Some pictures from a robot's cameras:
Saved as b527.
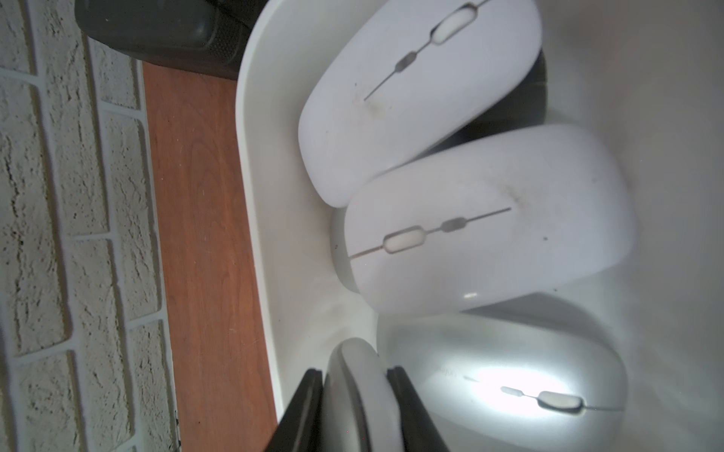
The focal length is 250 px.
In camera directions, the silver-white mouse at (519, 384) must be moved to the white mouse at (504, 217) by 1.9cm left, 6.8cm up and 2.2cm back.
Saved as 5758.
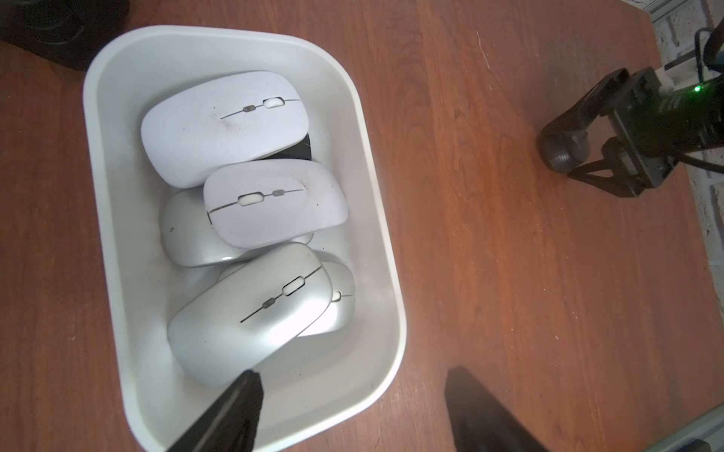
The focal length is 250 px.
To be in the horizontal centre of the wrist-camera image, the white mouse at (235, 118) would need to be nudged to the right.
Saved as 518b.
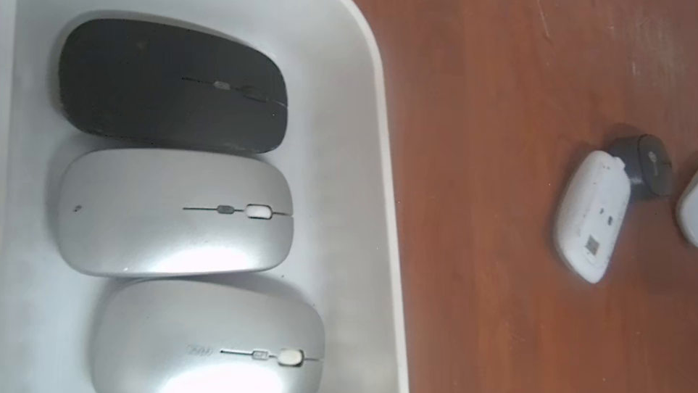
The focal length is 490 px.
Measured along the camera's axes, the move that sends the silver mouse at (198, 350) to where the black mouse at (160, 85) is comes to 2.3cm left, 11.4cm up and 1.3cm forward.
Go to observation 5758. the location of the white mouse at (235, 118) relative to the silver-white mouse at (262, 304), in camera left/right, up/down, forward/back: 2.0cm left, 11.8cm up and 0.3cm forward
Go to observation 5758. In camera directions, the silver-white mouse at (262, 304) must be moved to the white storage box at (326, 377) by 3.8cm right, 6.1cm down and 3.0cm forward.
